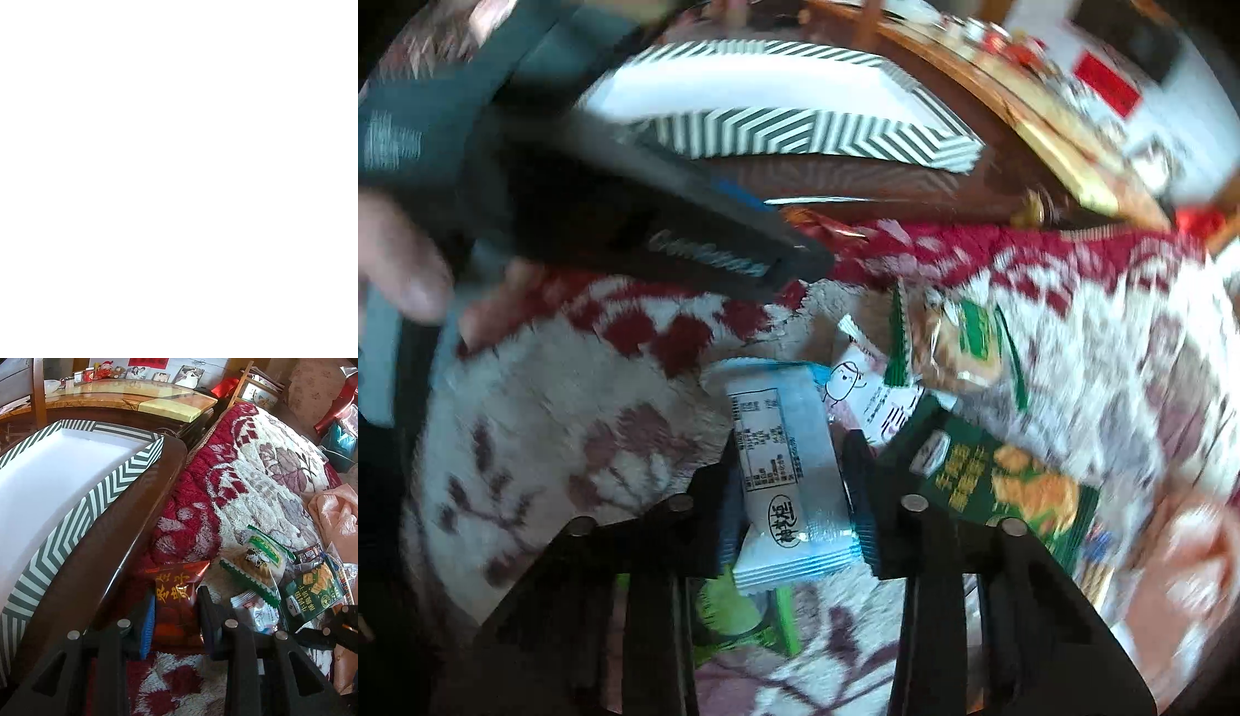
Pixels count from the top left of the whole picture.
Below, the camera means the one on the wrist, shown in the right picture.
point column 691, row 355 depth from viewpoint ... 161 millimetres
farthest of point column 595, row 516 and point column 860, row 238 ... point column 860, row 238
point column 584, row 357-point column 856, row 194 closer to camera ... point column 584, row 357
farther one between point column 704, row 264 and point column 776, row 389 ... point column 776, row 389
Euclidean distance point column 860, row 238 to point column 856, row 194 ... 37 millimetres
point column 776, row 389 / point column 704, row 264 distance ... 51 millimetres
